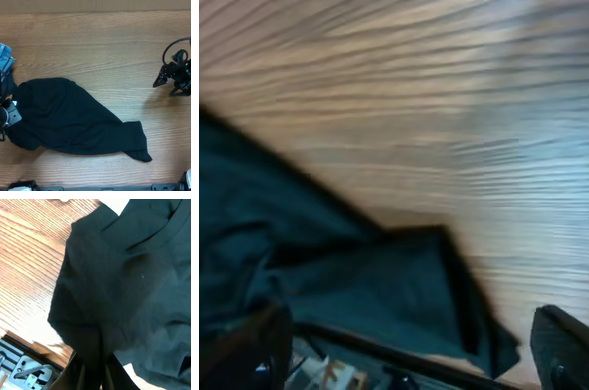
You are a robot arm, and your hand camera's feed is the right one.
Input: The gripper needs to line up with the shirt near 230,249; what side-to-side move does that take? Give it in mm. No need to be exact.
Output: left: 191 millimetres
